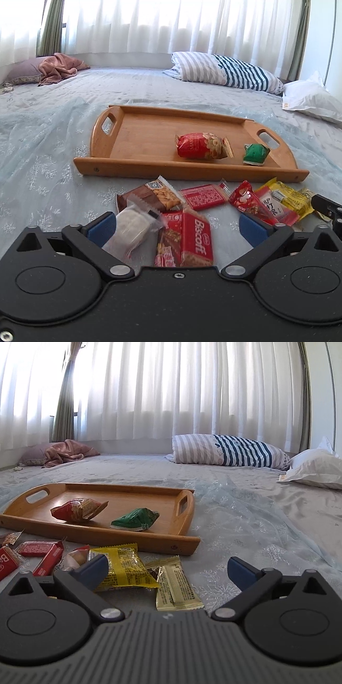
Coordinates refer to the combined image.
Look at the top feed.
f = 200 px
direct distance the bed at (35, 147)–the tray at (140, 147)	18 centimeters.
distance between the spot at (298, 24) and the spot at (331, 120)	131 centimeters.
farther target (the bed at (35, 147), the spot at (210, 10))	The spot at (210, 10).
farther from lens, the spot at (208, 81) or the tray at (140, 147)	The spot at (208, 81).
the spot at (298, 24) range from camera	125 centimeters.
